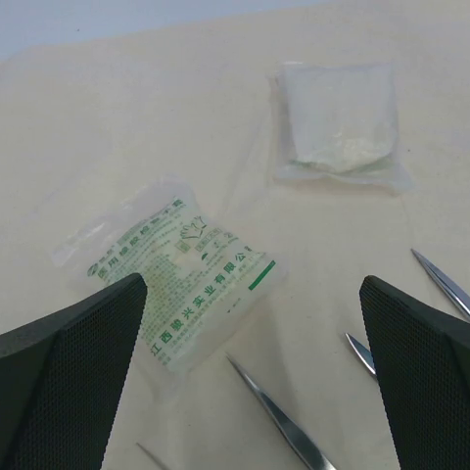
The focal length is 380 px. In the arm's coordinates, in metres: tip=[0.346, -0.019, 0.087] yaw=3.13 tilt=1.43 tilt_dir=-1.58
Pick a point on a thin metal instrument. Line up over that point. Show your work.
Thin metal instrument: pixel (301, 443)
Spot straight below the gripper: (255, 345)
Offset right in the image: about 0.023 m
Offset up in the image: about -0.048 m
Image right, in the arm's axes = (cos(yaw), sin(yaw)) = (cos(3.13), sin(3.13)) = (-1.000, 0.012)
Image up, in the arm's axes = (-sin(yaw), cos(yaw)) = (-0.012, -1.000)
Move = offset right * image right + offset up * image up = 0.023 * (-1.000, 0.012) + (-0.048) * (-0.012, -1.000) = (-0.022, 0.048) m
Goal = tip + move = (0.346, -0.019) + (-0.022, 0.048) = (0.324, 0.029) m
Length of the move = sqrt((-0.022)^2 + 0.048^2) = 0.053 m
Lined up to begin with (within 0.02 m)? 0.053 >= 0.02, so no
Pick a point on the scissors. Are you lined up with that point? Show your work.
Scissors: pixel (468, 307)
Spot straight below the gripper: (255, 345)
Offset right in the image: about 0.125 m
Offset up in the image: about 0.022 m
Image right, in the arm's axes = (cos(yaw), sin(yaw)) = (cos(3.13), sin(3.13)) = (-1.000, 0.012)
Image up, in the arm's axes = (-sin(yaw), cos(yaw)) = (-0.012, -1.000)
Move = offset right * image right + offset up * image up = 0.125 * (-1.000, 0.012) + 0.022 * (-0.012, -1.000) = (-0.125, -0.020) m
Goal = tip + move = (0.346, -0.019) + (-0.125, -0.020) = (0.221, -0.039) m
Length of the move = sqrt((-0.125)^2 + (-0.020)^2) = 0.127 m
Lined up (within 0.02 m)? 0.127 >= 0.02, so no
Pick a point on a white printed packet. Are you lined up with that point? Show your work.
White printed packet: pixel (205, 276)
Spot straight below the gripper: (255, 345)
Offset right in the image: about -0.024 m
Offset up in the image: about 0.026 m
Image right, in the arm's axes = (cos(yaw), sin(yaw)) = (cos(3.13), sin(3.13)) = (-1.000, 0.012)
Image up, in the arm's axes = (-sin(yaw), cos(yaw)) = (-0.012, -1.000)
Move = offset right * image right + offset up * image up = -0.024 * (-1.000, 0.012) + 0.026 * (-0.012, -1.000) = (0.024, -0.026) m
Goal = tip + move = (0.346, -0.019) + (0.024, -0.026) = (0.370, -0.045) m
Length of the move = sqrt(0.024^2 + (-0.026)^2) = 0.035 m
Lined up (within 0.02 m)? 0.035 >= 0.02, so no
